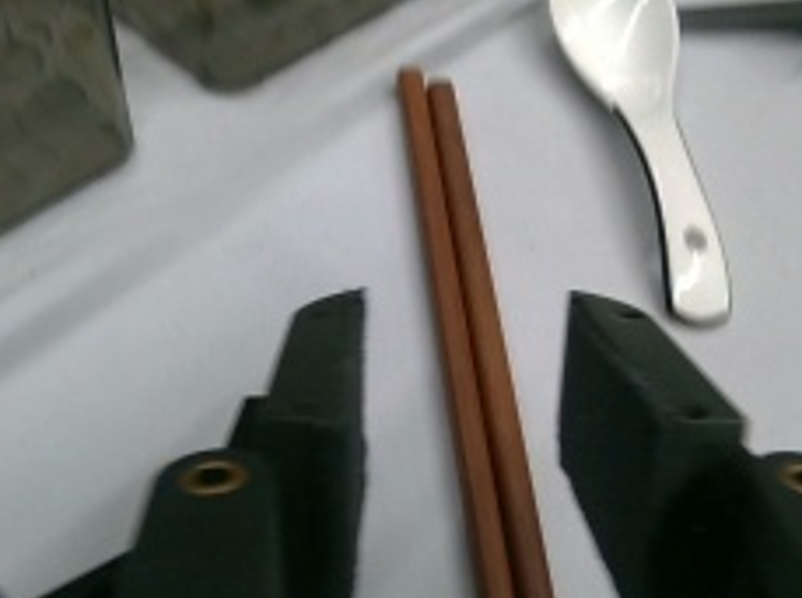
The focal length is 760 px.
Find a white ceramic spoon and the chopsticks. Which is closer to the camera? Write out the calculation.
White ceramic spoon: at (639, 82), depth ≈ 22.5 cm
Chopsticks: at (471, 344), depth ≈ 17.7 cm
Comparison: 17.7 < 22.5
Closer to the camera: chopsticks
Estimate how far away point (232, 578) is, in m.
0.057
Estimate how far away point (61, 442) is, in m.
0.151
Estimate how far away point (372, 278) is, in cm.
18.5
